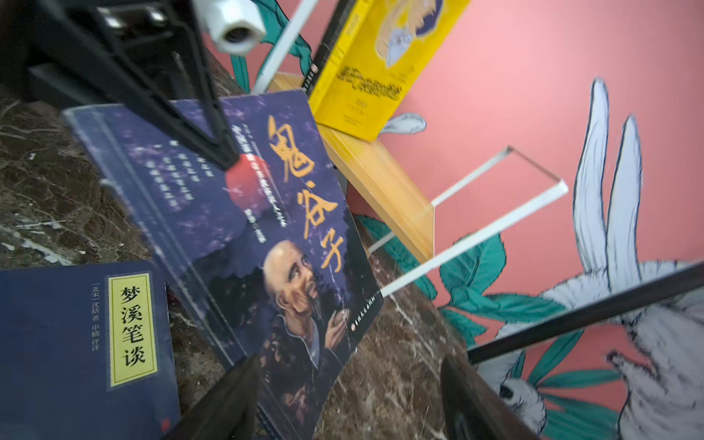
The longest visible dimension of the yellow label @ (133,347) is 0.09 metres.
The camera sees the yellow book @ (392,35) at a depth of 0.27 metres.
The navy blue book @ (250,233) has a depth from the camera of 0.15 metres.
